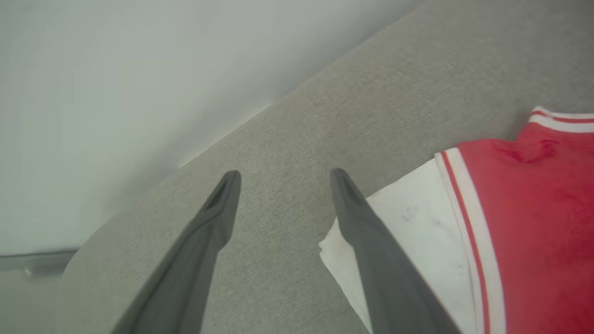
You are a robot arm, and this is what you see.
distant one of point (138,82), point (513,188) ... point (138,82)
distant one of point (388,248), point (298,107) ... point (298,107)
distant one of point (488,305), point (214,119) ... point (214,119)
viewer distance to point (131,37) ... 0.272 m
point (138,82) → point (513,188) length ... 0.445 m
